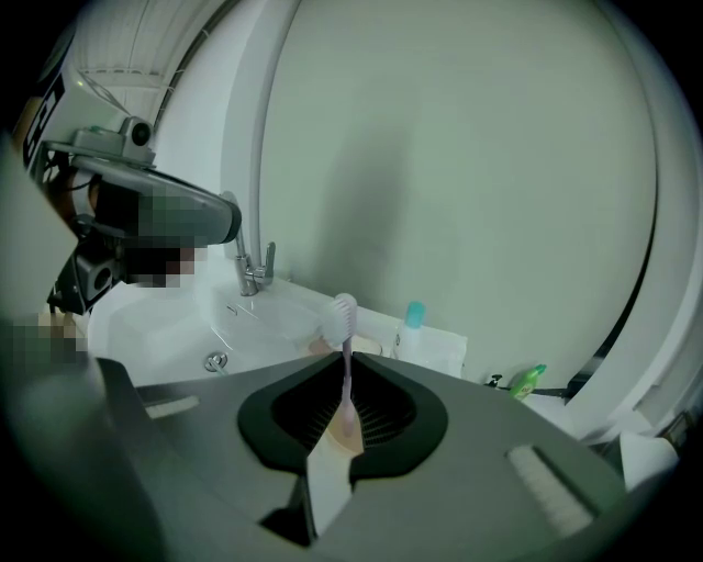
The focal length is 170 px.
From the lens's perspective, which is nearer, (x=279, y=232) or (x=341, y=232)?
(x=341, y=232)

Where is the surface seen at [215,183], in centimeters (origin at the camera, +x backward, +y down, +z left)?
(-46.9, -34.5, 49.7)

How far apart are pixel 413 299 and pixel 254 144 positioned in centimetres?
83.3

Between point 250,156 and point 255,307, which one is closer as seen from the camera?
point 255,307

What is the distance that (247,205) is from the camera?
23.16 inches

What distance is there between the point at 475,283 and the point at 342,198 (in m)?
0.456

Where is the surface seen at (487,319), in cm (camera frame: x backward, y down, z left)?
(-41.4, 13.1, -41.7)

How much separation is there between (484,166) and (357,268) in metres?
0.453

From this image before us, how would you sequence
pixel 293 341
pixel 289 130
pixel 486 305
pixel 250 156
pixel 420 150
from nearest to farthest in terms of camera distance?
pixel 293 341 < pixel 420 150 < pixel 486 305 < pixel 289 130 < pixel 250 156

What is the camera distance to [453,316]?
456 mm

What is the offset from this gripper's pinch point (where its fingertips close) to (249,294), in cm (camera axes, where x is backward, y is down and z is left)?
(-29.6, -0.5, 25.9)

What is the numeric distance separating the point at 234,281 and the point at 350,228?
394 millimetres

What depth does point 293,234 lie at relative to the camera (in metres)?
0.587

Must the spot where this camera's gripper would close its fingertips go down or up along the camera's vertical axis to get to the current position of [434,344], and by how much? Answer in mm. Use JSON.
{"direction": "down", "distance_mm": 66}

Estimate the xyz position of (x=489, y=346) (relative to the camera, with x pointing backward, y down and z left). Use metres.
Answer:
(-0.433, 0.231, -0.463)

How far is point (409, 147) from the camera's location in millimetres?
352

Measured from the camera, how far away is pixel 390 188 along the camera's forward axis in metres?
0.408

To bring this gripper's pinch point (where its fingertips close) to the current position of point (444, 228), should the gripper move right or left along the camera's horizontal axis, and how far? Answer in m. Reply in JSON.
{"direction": "right", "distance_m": 0.251}

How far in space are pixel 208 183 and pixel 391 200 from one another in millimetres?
712

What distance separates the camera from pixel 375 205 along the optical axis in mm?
440

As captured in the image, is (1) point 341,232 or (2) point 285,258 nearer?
(1) point 341,232

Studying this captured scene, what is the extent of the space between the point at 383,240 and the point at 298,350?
14.01 inches

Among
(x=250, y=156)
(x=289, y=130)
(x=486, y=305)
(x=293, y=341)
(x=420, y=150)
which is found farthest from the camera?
(x=250, y=156)

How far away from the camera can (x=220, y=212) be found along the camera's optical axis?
0.210 ft

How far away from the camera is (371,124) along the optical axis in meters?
0.363

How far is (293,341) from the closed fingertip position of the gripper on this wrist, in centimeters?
23.7

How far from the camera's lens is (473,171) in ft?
1.018
